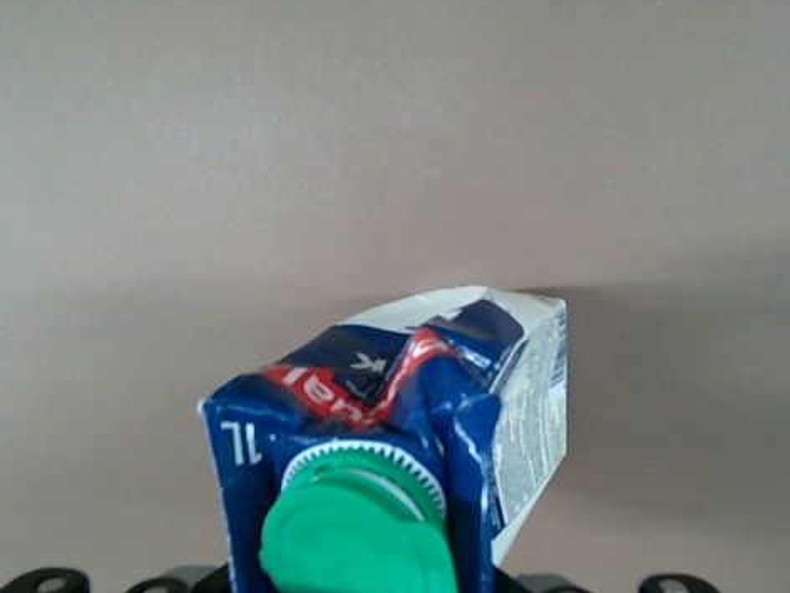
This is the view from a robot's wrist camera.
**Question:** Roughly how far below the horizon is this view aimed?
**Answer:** 73 degrees

